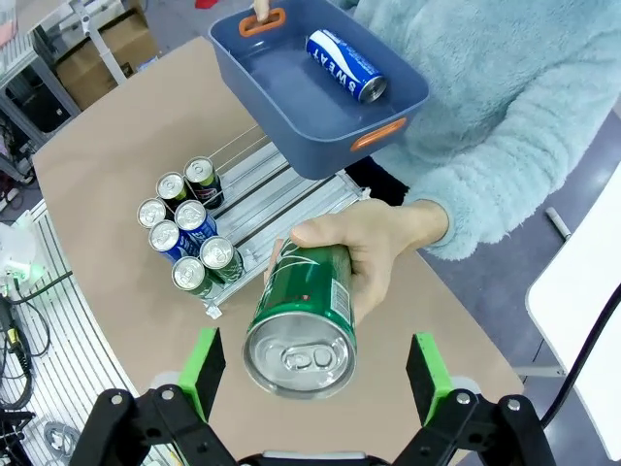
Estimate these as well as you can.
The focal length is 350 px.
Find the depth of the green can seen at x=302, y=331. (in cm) 15.7 cm
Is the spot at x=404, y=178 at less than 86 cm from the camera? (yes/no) Yes
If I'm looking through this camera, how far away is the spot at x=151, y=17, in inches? 81.4 in
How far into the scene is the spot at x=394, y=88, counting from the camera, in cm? 45.4 cm
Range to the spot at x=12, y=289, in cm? 70.7 cm
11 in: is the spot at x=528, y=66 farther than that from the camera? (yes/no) Yes
